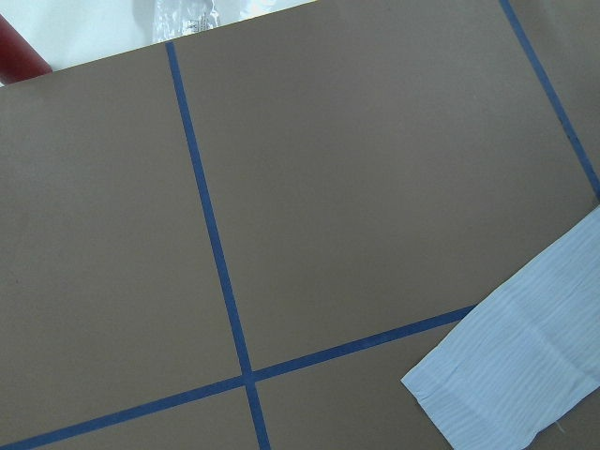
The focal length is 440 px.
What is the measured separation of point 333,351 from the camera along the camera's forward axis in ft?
1.386

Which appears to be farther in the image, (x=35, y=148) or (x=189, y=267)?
(x=35, y=148)

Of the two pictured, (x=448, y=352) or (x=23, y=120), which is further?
(x=23, y=120)

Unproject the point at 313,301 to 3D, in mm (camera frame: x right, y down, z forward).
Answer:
(13, 74, 435)

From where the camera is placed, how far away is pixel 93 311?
1.445 ft

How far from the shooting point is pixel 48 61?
617mm

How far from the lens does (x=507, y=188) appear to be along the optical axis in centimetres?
45.7

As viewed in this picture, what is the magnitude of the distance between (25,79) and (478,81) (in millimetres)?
563

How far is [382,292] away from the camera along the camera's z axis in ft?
1.427

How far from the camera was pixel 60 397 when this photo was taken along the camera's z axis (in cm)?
42.0

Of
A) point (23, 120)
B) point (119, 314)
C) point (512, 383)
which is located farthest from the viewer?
point (23, 120)

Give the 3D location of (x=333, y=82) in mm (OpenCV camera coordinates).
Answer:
(37, -166, 498)

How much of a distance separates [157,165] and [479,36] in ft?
1.304

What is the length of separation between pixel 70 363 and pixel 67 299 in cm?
6.4

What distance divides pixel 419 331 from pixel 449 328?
0.029m

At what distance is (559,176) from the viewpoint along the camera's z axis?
458 millimetres

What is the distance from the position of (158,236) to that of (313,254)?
0.164 meters

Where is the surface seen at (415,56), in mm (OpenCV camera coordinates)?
(133, -197, 503)

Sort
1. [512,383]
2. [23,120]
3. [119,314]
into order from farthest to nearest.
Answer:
[23,120]
[119,314]
[512,383]

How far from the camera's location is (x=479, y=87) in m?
0.489

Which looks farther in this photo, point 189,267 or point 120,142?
point 120,142

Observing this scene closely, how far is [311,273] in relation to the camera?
1.451 feet

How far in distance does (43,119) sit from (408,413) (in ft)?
1.656
